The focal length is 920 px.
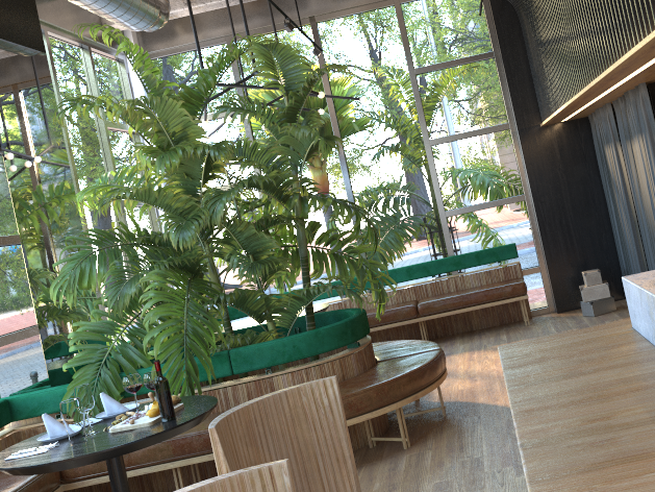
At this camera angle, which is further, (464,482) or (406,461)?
(406,461)

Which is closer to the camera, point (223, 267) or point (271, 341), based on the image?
point (271, 341)

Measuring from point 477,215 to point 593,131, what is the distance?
1.59 meters

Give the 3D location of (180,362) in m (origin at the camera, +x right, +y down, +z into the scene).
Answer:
(-0.89, 0.71, 5.92)

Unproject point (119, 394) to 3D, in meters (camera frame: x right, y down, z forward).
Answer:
(-1.31, 0.94, 6.18)

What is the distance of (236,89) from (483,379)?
4697 millimetres

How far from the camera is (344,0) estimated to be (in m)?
10.2

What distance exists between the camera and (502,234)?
401 inches

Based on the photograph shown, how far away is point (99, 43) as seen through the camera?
963 cm

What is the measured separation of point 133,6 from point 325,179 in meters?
3.40

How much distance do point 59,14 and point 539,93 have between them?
476cm

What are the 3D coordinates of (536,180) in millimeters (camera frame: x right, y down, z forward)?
(2270, -702, 9859)

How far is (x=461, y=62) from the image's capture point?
33.0ft

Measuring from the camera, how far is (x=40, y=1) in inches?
329

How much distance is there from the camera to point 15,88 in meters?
6.81

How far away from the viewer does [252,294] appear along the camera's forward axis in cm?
663

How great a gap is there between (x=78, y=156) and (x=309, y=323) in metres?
3.14

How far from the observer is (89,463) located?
4.39 m

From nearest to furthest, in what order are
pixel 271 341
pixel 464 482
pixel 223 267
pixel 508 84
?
pixel 464 482 < pixel 271 341 < pixel 508 84 < pixel 223 267

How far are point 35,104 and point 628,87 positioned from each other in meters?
4.40

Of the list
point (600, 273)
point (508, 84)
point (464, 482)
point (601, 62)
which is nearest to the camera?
point (464, 482)

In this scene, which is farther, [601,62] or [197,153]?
[197,153]

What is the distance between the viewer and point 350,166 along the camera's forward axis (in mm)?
10380
